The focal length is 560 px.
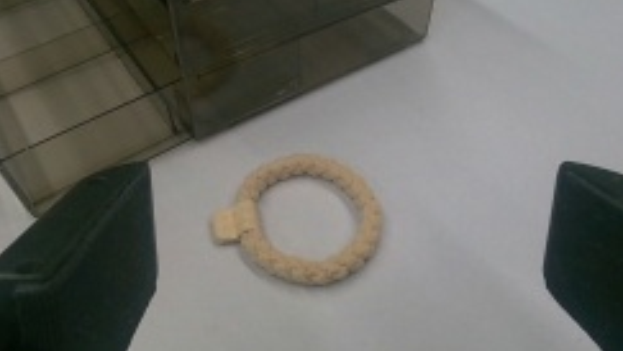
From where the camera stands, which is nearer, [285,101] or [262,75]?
[262,75]

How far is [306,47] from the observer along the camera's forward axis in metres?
0.242

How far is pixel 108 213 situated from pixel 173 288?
0.125m

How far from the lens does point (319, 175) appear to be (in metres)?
0.227

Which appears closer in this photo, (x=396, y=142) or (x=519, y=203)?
(x=519, y=203)

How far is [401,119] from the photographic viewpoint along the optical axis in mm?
254

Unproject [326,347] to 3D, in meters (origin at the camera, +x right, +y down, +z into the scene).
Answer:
(0.005, 0.056, 0.184)

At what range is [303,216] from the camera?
217 millimetres

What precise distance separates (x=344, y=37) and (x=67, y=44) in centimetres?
14.3

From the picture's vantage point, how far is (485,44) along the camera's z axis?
291 mm

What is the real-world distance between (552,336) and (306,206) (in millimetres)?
97

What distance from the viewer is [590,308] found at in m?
0.087

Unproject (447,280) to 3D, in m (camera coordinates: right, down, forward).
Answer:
(0.048, 0.037, 0.202)

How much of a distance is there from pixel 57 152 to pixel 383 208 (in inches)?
4.96

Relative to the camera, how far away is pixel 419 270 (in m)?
0.204

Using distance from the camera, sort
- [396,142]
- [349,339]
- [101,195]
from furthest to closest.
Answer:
[396,142] > [349,339] > [101,195]

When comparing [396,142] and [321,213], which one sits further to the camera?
[396,142]

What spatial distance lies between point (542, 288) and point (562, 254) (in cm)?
11.9

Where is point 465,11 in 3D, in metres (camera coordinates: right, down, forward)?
(0.086, -0.092, 0.311)

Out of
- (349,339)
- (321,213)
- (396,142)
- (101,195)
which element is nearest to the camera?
(101,195)

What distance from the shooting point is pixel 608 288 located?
0.083m

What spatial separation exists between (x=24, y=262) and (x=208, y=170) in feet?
0.548

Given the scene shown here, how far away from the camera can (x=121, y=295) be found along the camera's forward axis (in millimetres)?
81
